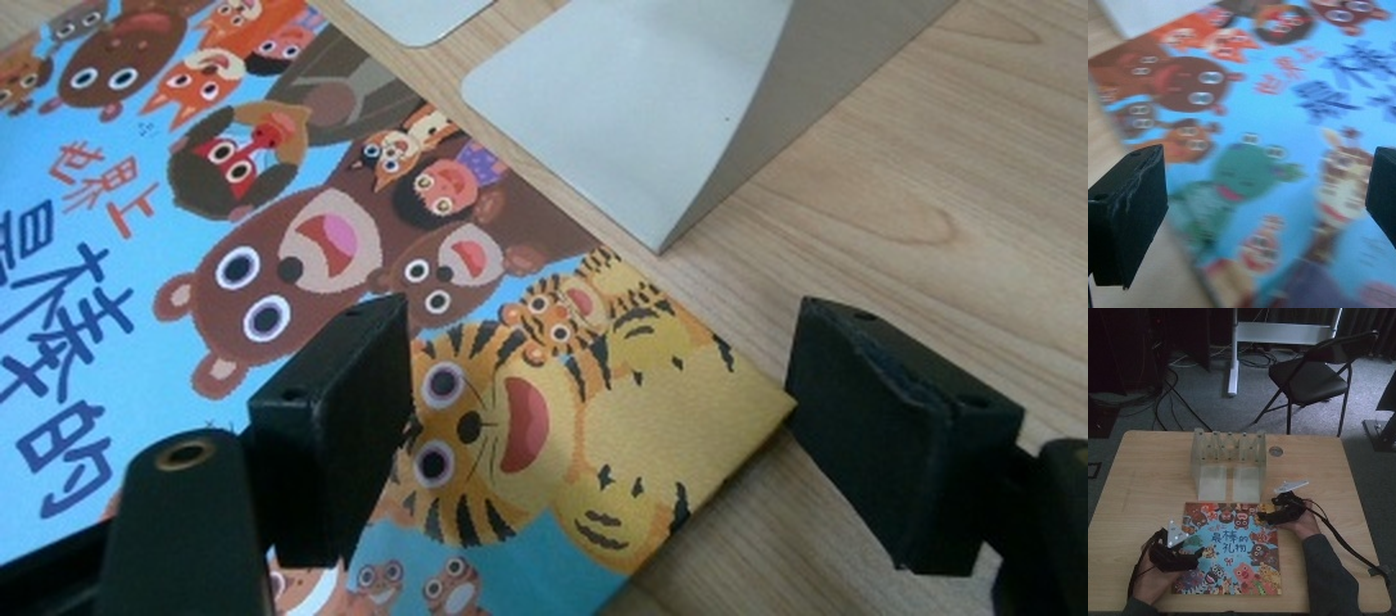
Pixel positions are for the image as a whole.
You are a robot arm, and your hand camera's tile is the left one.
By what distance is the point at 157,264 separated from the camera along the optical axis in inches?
5.41

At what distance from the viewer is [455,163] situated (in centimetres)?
13.7

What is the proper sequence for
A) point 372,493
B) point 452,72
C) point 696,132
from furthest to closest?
1. point 452,72
2. point 696,132
3. point 372,493

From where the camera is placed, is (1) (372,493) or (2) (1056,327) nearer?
(1) (372,493)

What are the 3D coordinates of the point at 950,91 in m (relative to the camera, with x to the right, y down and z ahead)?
(0.100, -0.053, 0.135)

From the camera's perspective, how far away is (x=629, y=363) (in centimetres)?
10.6

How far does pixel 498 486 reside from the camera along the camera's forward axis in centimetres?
10.0

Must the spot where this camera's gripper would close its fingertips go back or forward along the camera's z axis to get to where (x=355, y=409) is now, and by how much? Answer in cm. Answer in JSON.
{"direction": "back", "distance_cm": 4.2}

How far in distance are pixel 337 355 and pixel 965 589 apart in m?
0.10

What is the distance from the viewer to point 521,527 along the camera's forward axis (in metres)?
0.10

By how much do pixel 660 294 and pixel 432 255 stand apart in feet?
0.17

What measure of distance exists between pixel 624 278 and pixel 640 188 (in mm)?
32

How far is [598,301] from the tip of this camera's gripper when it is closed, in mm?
8

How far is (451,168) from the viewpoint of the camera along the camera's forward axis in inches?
5.39

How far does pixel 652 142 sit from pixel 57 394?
0.497 feet

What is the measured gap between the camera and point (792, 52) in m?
0.10

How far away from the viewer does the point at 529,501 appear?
0.10 metres

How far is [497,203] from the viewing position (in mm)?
129

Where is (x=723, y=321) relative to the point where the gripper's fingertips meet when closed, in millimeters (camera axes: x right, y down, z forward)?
(29, -3, 6)

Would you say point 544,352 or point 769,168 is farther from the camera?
point 769,168

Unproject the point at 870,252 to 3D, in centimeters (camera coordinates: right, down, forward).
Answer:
(7.1, -1.2, 12.0)

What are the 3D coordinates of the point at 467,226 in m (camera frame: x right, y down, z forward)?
(-0.017, -0.018, 0.128)

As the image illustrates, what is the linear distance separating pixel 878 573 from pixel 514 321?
78 millimetres

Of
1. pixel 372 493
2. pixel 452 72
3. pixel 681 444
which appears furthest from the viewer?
pixel 452 72

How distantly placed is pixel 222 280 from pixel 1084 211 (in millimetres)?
191

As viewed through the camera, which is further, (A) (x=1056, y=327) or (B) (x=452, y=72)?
(B) (x=452, y=72)

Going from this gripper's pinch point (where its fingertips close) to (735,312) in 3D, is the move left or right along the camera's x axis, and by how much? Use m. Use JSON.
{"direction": "right", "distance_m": 0.032}
